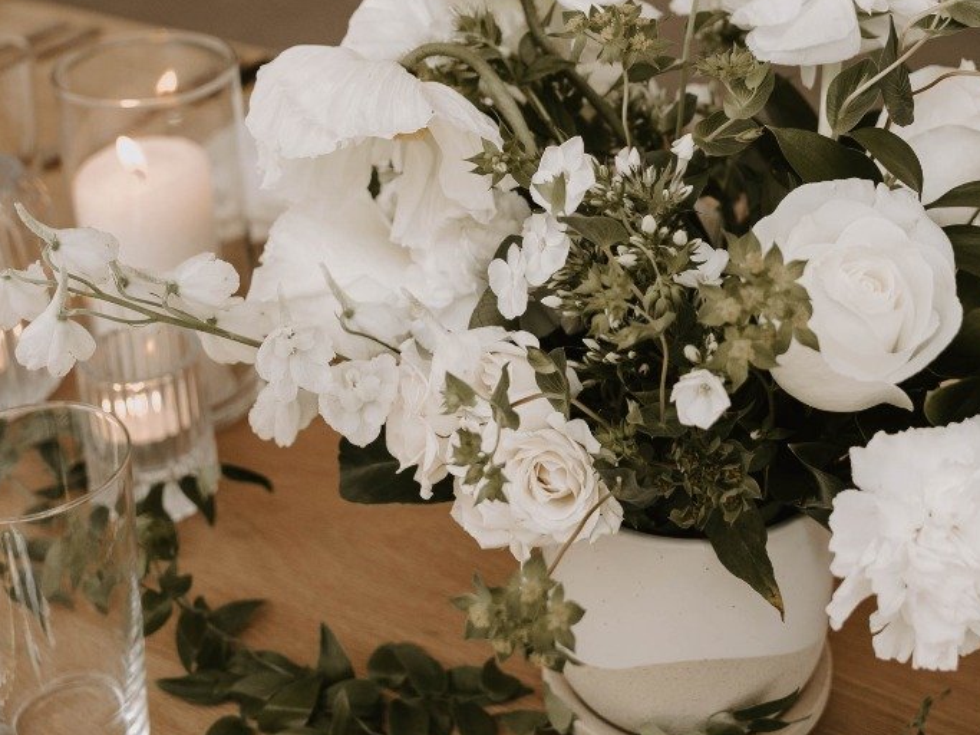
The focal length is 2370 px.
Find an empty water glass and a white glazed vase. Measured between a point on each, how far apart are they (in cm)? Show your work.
Empty water glass: pixel (46, 590), depth ≈ 84.7 cm
White glazed vase: pixel (692, 626), depth ≈ 83.1 cm
Difference in the image plane ≈ 23.0 cm
Depth difference = 84.7 - 83.1 = 1.6 cm
Straight-line distance = √(difference in the image plane² + depth difference²) = √(23.0² + 1.6²) = 23.1 cm
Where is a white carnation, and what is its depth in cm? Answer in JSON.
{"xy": [944, 539], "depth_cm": 73.0}
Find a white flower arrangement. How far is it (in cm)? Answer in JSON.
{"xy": [709, 244], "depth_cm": 84.1}
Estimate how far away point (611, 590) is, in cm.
82.8
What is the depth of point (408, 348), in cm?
80.2
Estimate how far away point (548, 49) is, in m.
0.849
